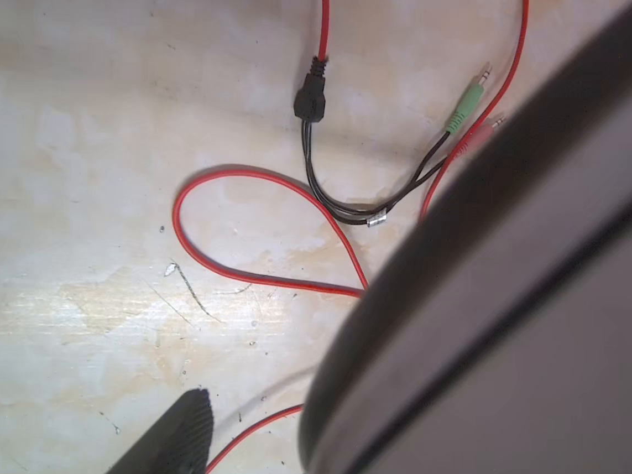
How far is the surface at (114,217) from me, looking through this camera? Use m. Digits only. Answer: 0.184
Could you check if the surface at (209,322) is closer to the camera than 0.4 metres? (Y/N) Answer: Y
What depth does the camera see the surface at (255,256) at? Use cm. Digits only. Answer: 21.5
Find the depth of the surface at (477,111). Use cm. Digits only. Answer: 23.1
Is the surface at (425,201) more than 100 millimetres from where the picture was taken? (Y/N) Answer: Y
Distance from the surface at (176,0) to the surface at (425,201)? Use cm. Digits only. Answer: 17.2
